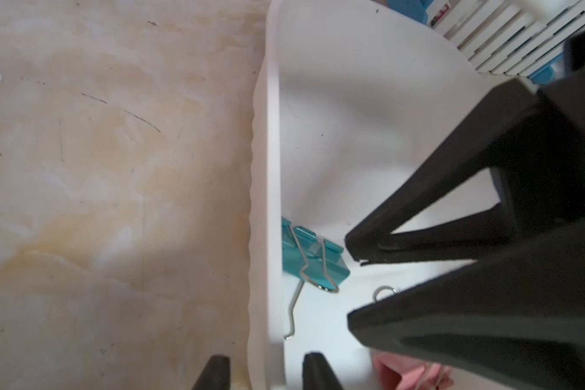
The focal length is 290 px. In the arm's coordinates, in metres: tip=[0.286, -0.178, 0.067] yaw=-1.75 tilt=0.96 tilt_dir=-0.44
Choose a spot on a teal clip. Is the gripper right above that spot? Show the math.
Teal clip: pixel (311, 256)
Spot straight below the gripper: (260, 370)
Gap right in the image ≈ 0.049 m
Gap up in the image ≈ 0.054 m
Image right, in the arm's axes = (cos(yaw), sin(yaw)) = (cos(-1.75), sin(-1.75)) = (-0.178, -0.984)
Image up, in the arm's axes = (-sin(yaw), cos(yaw)) = (0.984, -0.178)
Move = gap right · image right + gap up · image up = 0.049 · (-0.178, -0.984) + 0.054 · (0.984, -0.178) = (0.044, -0.058) m
New position = tip + move = (0.286, -0.178) + (0.044, -0.058) = (0.330, -0.236) m
Distance to move = √(0.044² + (-0.058)²) = 0.073 m
Lined up (within 0.02 m)? 0.073 ≥ 0.02, so no
